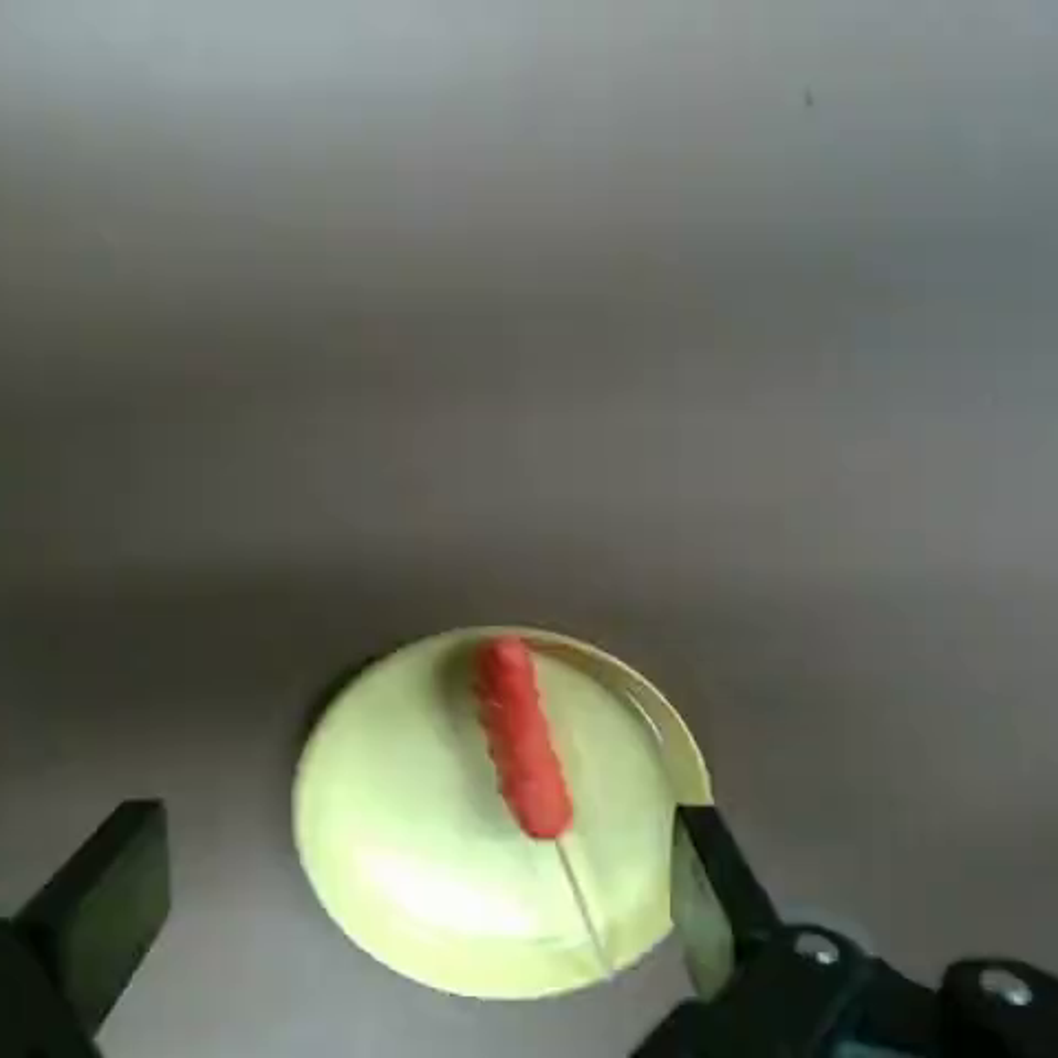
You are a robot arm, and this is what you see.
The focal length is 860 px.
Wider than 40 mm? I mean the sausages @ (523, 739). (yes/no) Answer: no
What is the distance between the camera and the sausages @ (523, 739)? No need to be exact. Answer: 36 cm
